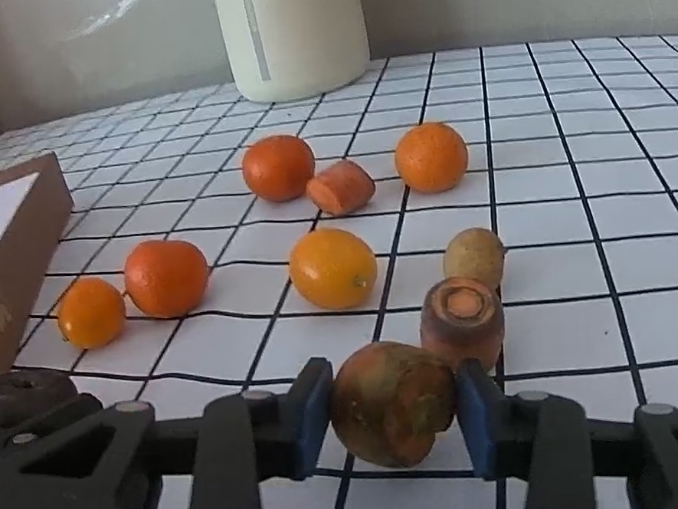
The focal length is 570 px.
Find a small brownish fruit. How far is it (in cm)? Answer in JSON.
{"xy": [393, 395], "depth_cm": 12.1}
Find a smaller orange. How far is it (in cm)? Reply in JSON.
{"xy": [91, 316], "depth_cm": 22.8}
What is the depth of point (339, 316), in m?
0.234
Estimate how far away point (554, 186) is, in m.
0.295
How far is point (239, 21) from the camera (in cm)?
46.0
